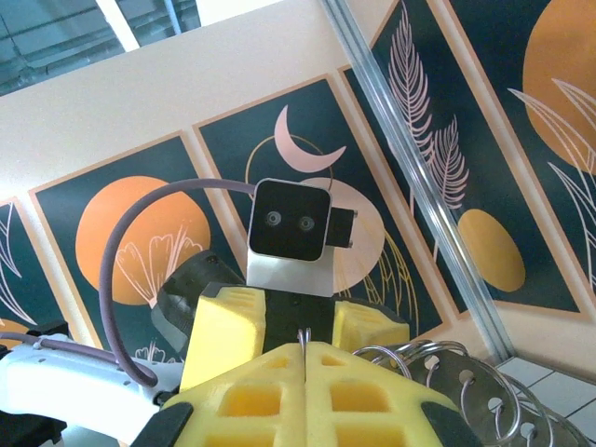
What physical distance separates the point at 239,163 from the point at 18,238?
18.12 inches

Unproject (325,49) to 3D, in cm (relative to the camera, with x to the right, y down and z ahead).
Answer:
(6.3, -40.4, 83.4)

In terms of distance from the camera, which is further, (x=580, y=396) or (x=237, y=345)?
(x=580, y=396)

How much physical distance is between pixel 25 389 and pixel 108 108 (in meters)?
0.61

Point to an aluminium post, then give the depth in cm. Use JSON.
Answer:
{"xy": [419, 178], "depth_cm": 81.4}

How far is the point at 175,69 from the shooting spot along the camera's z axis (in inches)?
30.72

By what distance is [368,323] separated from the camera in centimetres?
13.9

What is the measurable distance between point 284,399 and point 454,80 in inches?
26.47

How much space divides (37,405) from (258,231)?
0.27 m

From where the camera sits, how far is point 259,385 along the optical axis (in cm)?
7.1

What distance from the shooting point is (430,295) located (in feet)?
2.67

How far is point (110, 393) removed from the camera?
0.965 ft

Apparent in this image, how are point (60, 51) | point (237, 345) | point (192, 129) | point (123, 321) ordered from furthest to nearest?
point (60, 51) → point (192, 129) → point (123, 321) → point (237, 345)

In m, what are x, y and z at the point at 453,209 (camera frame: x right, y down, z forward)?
(0.334, -0.037, 0.783)

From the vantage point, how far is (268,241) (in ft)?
0.66

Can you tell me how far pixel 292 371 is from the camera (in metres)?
0.07

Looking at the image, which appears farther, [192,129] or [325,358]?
[192,129]

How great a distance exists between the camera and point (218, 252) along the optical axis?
76.6 centimetres
